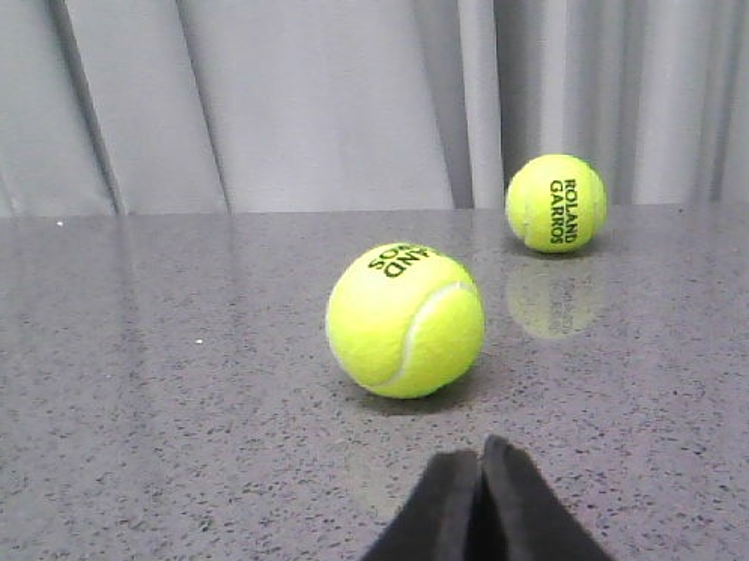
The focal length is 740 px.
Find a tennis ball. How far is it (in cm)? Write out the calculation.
Pixel: (405, 309)
Edge pixels: (350, 376), (461, 265)
Size in the image = √((461 - 350)² + (376 - 265)²) = 157 px
Real size ≈ 6.7 cm
Distance from the camera = focal length · real size / size in the image = 740 · 6.7 / 157 = 31.6 cm
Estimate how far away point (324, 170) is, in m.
0.637
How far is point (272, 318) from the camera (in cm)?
42.7
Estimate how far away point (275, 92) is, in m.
0.610
